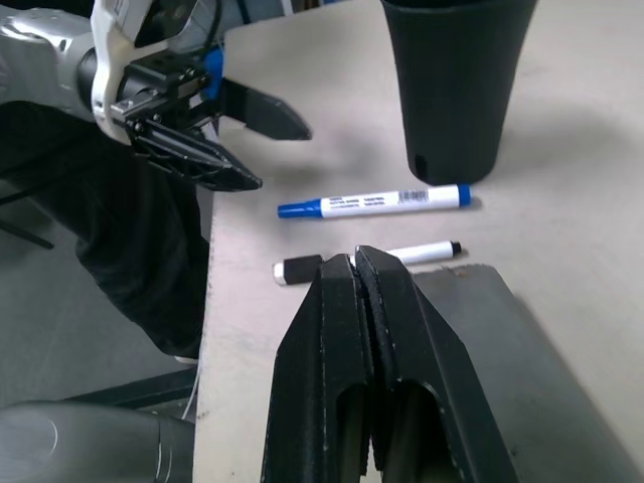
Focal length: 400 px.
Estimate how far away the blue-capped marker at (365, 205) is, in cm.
27.2
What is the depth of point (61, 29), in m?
0.24
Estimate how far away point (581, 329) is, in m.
0.19
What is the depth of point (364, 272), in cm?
8.1
